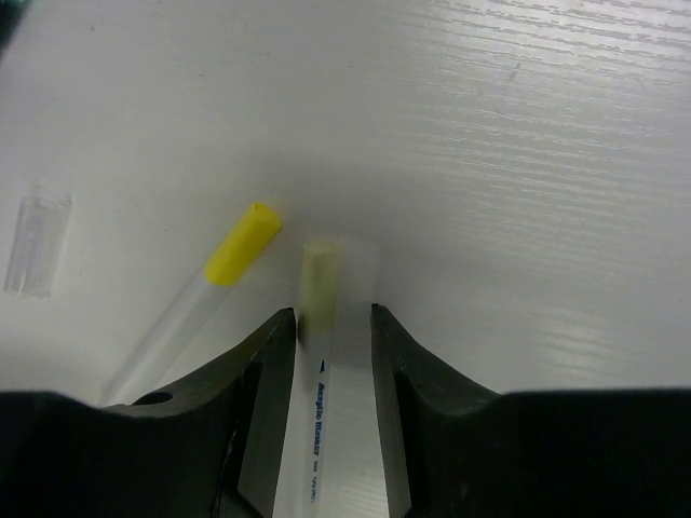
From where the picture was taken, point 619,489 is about 2.9 cm away.
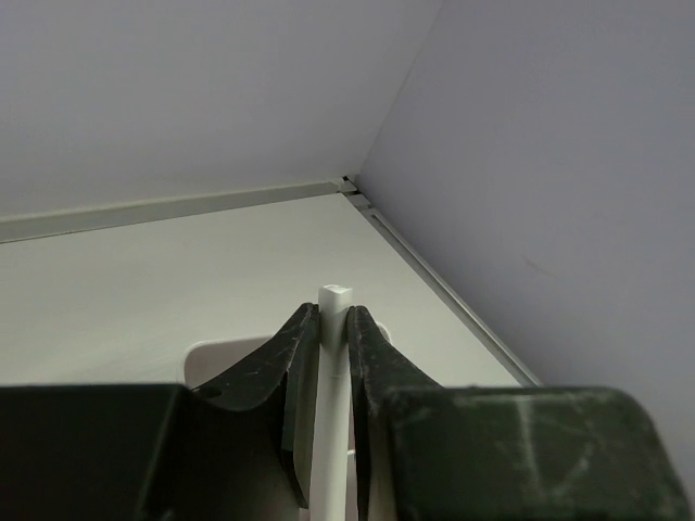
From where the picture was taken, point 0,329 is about 25.9 cm away.
